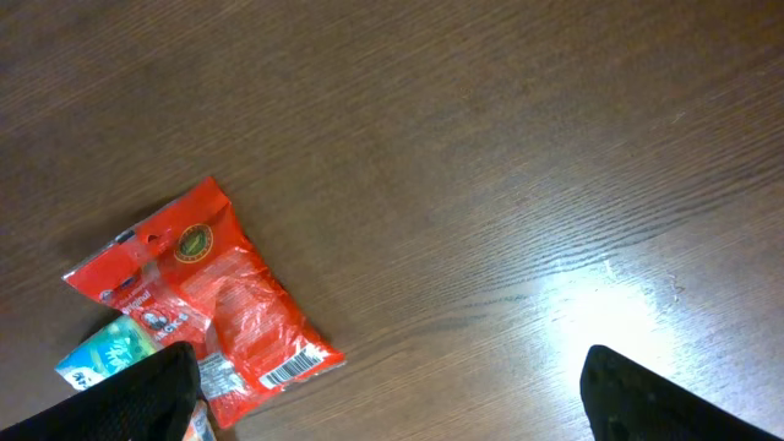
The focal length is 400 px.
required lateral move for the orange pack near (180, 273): left
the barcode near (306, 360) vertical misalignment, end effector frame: 140 mm down
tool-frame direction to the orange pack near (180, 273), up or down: down
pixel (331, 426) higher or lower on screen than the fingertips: lower
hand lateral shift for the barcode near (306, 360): 60 mm left
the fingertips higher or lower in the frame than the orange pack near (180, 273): lower
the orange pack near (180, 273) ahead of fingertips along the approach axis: 154 mm
